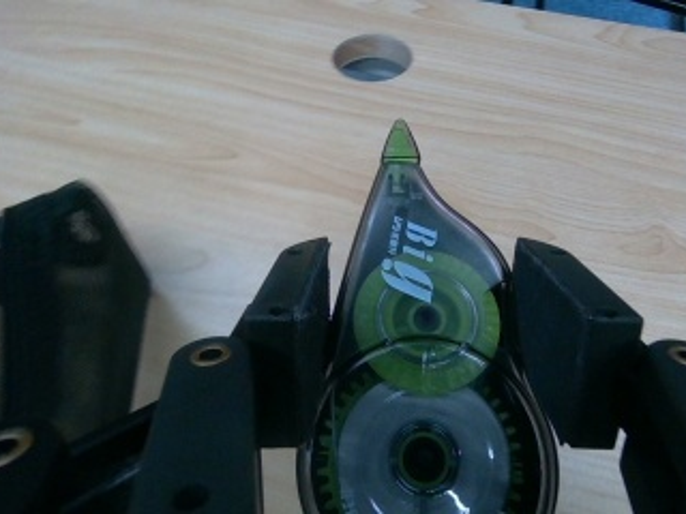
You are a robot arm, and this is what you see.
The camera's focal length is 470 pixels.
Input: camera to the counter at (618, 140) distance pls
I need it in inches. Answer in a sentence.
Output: The counter at (618, 140) has a depth from the camera of 9 inches.
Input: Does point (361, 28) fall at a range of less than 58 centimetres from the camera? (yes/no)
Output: Yes.
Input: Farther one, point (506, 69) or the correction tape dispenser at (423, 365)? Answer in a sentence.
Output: As for point (506, 69) and the correction tape dispenser at (423, 365), the farther away is point (506, 69).
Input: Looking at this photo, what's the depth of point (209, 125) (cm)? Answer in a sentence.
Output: From the lens, point (209, 125) is about 26 centimetres away.
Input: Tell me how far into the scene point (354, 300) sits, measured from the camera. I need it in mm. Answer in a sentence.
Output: The depth of point (354, 300) is 85 millimetres.
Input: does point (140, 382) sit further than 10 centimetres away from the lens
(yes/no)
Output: Yes.
